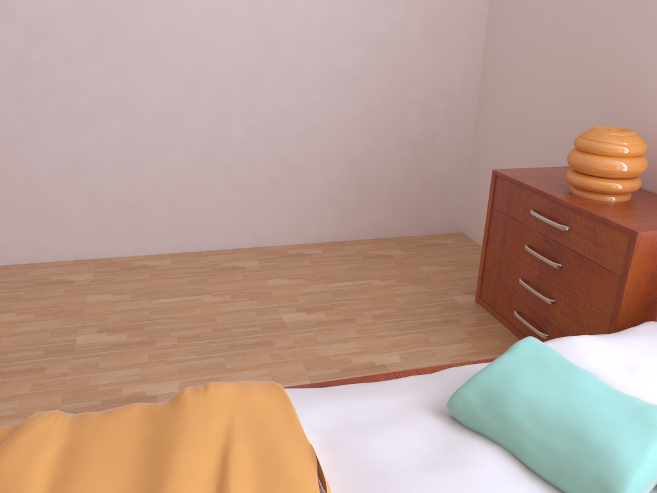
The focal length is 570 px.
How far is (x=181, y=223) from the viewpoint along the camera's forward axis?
9.94 feet

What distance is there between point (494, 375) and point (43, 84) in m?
2.39

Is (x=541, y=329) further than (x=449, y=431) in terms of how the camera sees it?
Yes

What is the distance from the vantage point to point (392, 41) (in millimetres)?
2998

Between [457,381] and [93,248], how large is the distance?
7.11 feet

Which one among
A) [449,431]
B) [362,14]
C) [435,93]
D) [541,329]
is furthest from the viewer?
[435,93]

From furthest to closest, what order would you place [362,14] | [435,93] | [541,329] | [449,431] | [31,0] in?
[435,93] → [362,14] → [31,0] → [541,329] → [449,431]

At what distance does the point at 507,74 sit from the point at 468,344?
1.50 meters

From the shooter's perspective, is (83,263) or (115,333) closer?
(115,333)

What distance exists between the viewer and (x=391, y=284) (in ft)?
9.13

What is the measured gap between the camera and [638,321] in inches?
71.5

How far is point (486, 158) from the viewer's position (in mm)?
3205

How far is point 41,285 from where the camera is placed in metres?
2.65

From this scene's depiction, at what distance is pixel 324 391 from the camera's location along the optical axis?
4.69 ft

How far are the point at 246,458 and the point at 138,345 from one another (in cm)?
117

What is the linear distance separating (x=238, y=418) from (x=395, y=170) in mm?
2232

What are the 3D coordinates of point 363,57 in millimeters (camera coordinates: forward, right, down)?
(2984, 183, -991)

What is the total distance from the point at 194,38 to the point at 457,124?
1.51 metres

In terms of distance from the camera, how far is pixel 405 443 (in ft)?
4.09

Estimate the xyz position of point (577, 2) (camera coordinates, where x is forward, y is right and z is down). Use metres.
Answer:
(2.43, 1.06, -1.04)

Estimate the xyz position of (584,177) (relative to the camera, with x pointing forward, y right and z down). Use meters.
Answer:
(2.00, 0.90, -0.24)

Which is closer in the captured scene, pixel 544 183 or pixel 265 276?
pixel 544 183

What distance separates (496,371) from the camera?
4.30ft
